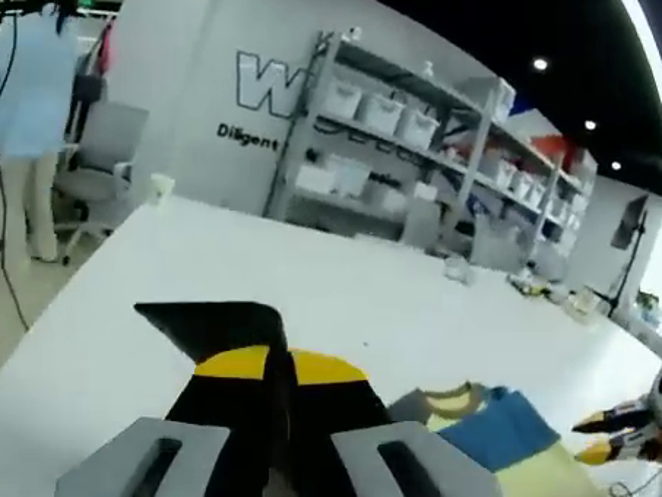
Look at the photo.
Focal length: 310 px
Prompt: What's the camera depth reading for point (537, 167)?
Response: Roughly 3.45 m

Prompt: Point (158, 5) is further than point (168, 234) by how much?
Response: Roughly 0.89 m

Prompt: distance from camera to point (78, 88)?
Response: Roughly 1.41 m

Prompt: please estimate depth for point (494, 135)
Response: Roughly 2.85 m

